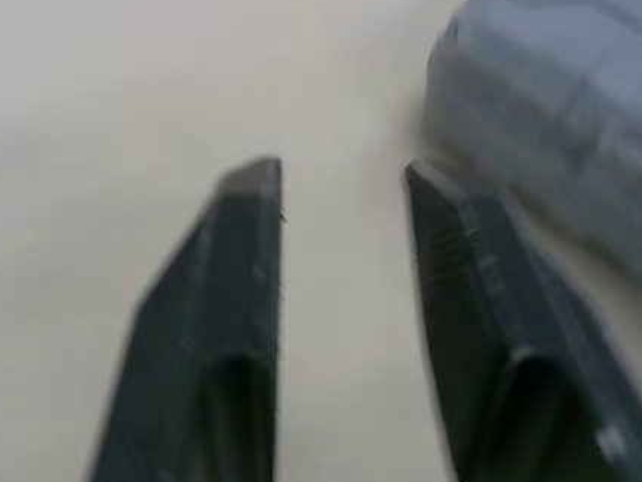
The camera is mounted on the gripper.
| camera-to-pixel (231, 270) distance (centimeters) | 7 |
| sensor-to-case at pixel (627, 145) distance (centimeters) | 13 |
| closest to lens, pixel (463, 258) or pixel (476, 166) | pixel (463, 258) |
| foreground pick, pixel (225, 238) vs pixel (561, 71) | pixel (225, 238) |
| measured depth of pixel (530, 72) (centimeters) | 13 |
